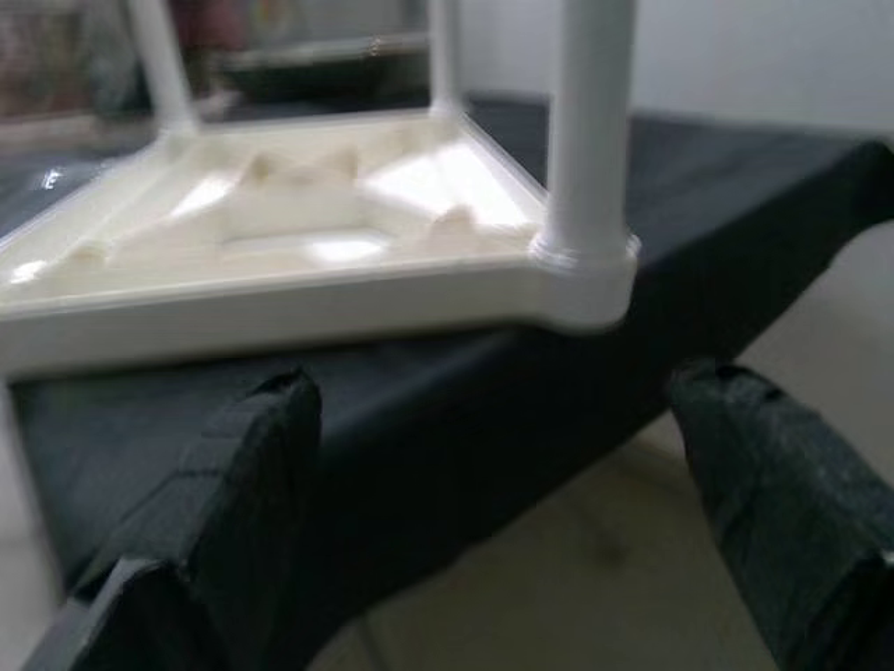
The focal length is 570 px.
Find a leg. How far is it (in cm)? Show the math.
Position in the image: (588, 126)
Edge pixels: (549, 126), (627, 129)
Apparent span = √((627 − 549)² + (129 − 126)²) = 78 px
Real span ≈ 3.1 cm
Distance from the camera = focal length × real span ÷ apparent span = 570 × 3.1 ÷ 78 = 22.7 cm
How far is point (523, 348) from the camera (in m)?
0.26
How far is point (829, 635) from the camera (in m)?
0.06
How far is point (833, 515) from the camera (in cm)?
6.3
